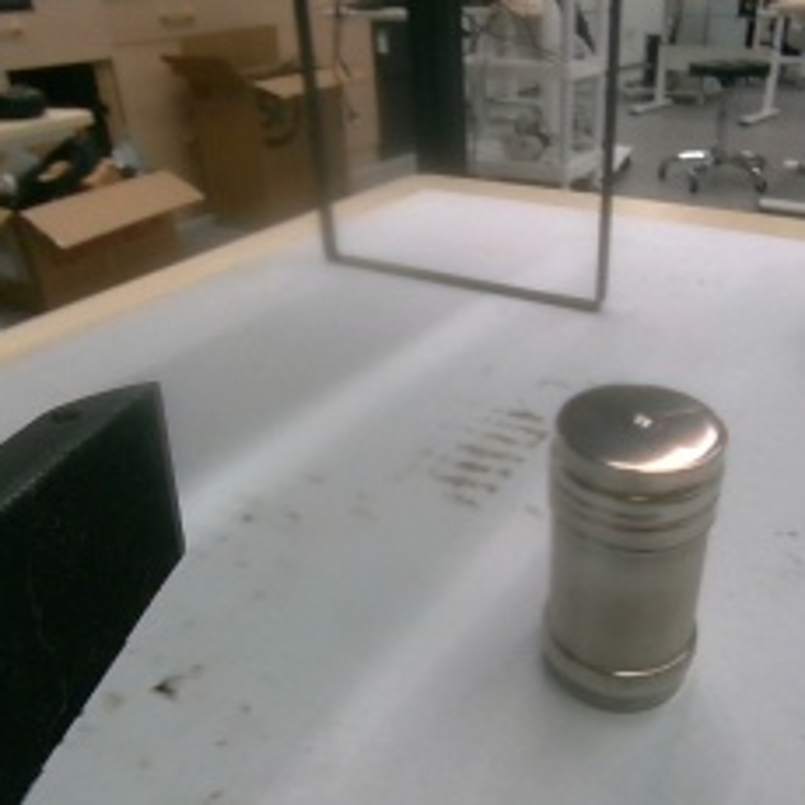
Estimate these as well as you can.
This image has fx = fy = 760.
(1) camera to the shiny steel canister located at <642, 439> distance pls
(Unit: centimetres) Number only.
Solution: 17.4
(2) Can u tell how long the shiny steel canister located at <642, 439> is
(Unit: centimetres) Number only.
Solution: 8.6
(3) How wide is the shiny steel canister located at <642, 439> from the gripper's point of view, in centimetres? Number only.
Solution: 3.4
